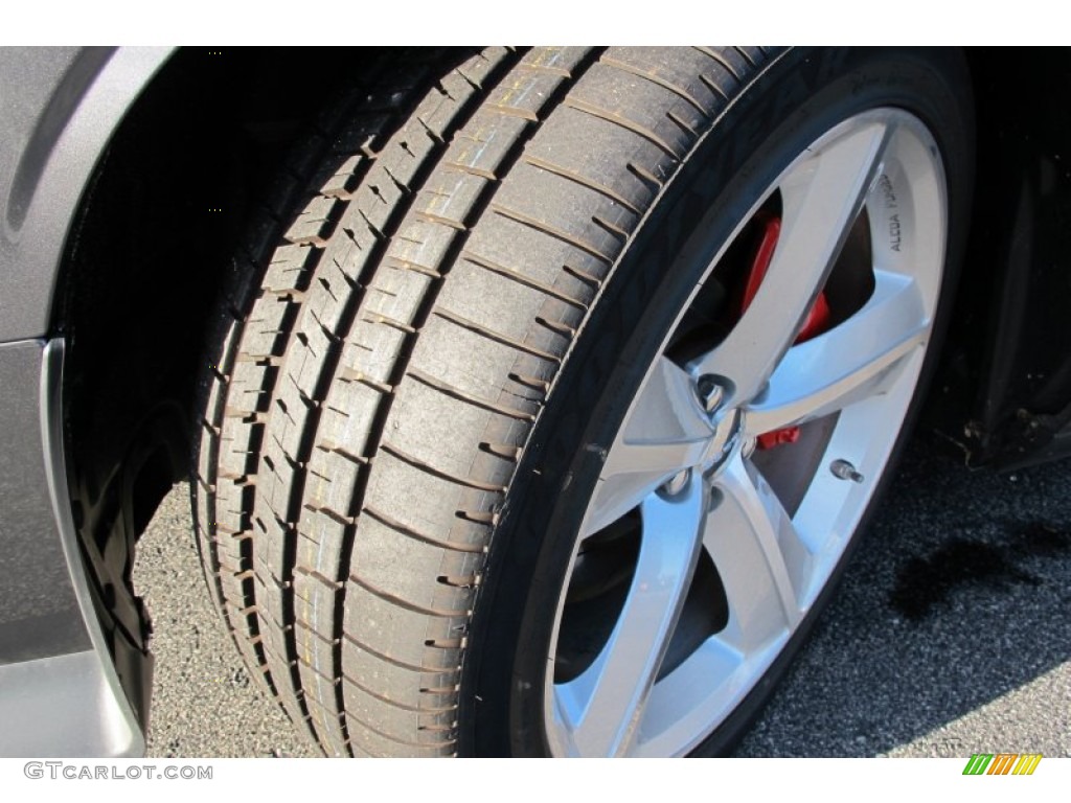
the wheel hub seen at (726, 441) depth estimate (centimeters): 128.4
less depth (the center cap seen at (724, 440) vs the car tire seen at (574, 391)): car tire
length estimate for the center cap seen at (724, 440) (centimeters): 5.8
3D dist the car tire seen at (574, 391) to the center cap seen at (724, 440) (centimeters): 28.7
